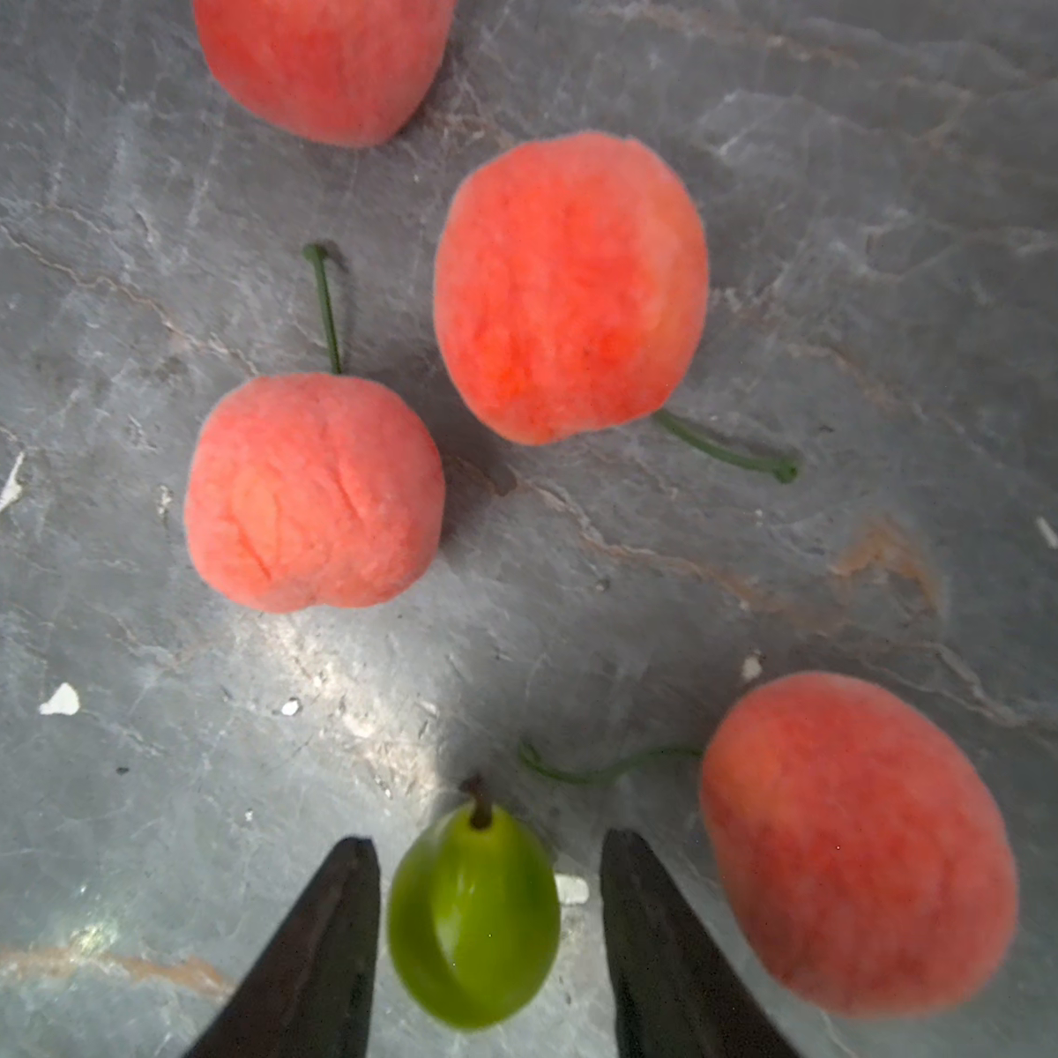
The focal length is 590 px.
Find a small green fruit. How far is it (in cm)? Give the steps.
Position in the image: (473, 897)
Edge pixels: (407, 853), (543, 981)
Apparent span = √((543 - 407)² + (981 - 853)²) = 187 px
True span ≈ 2.9 cm
Depth = focal length · true span / apparent span = 590 · 2.9 / 187 = 9.1 cm
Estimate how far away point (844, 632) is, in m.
0.107
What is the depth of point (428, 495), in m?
0.097
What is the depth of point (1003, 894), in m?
0.075
